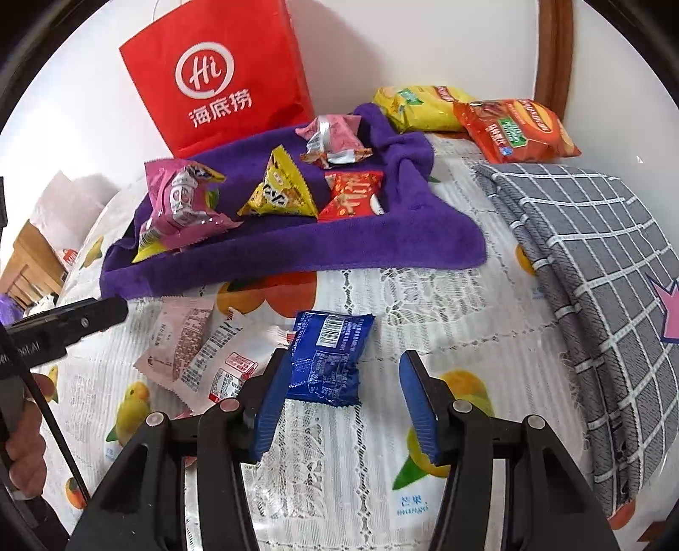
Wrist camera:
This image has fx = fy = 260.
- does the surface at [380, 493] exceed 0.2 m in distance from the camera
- no
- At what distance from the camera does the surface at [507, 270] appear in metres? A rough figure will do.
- I'd say 0.17 m.
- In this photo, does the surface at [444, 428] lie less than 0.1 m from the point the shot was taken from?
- yes
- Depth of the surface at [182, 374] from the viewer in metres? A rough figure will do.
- Around 0.15 m.
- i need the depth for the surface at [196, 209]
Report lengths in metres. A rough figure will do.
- It's roughly 0.17 m from the lens.
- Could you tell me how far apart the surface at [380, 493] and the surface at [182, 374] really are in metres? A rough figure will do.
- They're about 0.15 m apart.
